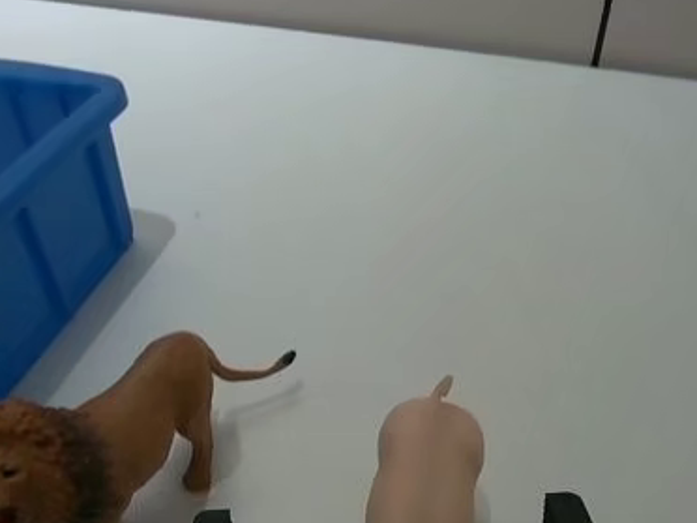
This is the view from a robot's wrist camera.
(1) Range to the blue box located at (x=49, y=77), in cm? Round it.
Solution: It's roughly 30 cm from the lens.
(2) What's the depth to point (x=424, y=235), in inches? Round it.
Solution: Close to 13 in.
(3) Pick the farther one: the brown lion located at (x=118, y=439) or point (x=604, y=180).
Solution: That would be point (x=604, y=180).
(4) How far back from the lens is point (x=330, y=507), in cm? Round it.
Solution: Looks like 23 cm.
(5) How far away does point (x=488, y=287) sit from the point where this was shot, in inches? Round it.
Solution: Looks like 12 in.
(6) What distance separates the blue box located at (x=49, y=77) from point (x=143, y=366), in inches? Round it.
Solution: I get 6 in.
